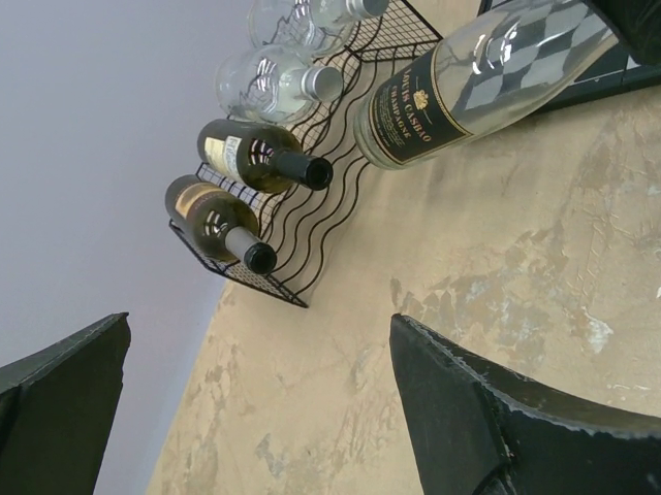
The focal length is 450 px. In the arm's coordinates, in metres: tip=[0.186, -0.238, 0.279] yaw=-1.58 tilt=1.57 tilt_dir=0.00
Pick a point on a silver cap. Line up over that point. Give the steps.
Silver cap: pixel (322, 77)
Going straight down, the gripper lands at: (590, 468)
Gap right in the picture ≈ -0.033 m
Gap up in the picture ≈ 0.327 m
Picture right, in the arm's axes = (cos(yaw), sin(yaw)) = (cos(-1.58), sin(-1.58)) = (-0.009, -1.000)
Picture up, in the arm's axes = (-sin(yaw), cos(yaw)) = (1.000, -0.009)
Move = gap right · picture right + gap up · picture up = -0.033 · (-0.009, -1.000) + 0.327 · (1.000, -0.009) = (0.327, 0.030) m
New position = tip + move = (0.186, -0.238) + (0.327, 0.030) = (0.513, -0.208) m
Length of the move = √(0.327² + 0.030²) = 0.328 m
Lined up to begin with (within 0.02 m)? 0.328 ≥ 0.02, so no
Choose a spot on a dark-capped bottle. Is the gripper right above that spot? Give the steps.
Dark-capped bottle: pixel (252, 150)
Going straight down, the gripper lands at: (590, 468)
Gap right in the picture ≈ -0.133 m
Gap up in the picture ≈ 0.310 m
Picture right, in the arm's axes = (cos(yaw), sin(yaw)) = (cos(-1.58), sin(-1.58)) = (-0.009, -1.000)
Picture up, in the arm's axes = (-sin(yaw), cos(yaw)) = (1.000, -0.009)
Move = gap right · picture right + gap up · picture up = -0.133 · (-0.009, -1.000) + 0.310 · (1.000, -0.009) = (0.311, 0.130) m
New position = tip + move = (0.186, -0.238) + (0.311, 0.130) = (0.497, -0.108) m
Length of the move = √(0.311² + 0.130²) = 0.337 m
Lined up (within 0.02 m)? 0.337 ≥ 0.02, so no
